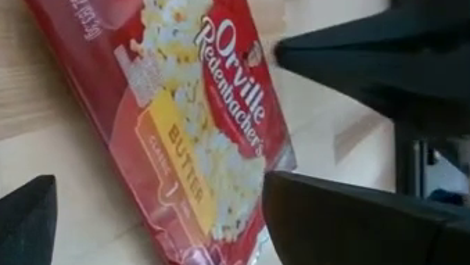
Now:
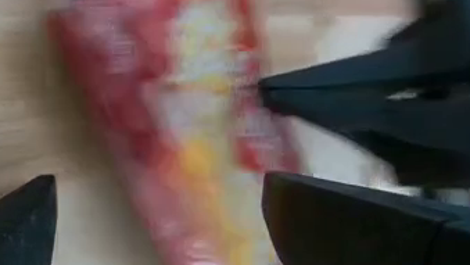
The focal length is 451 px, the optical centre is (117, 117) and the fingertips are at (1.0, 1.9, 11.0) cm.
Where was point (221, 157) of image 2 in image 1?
[197, 118]
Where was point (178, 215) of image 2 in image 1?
[151, 166]
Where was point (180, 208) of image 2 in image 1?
[154, 159]
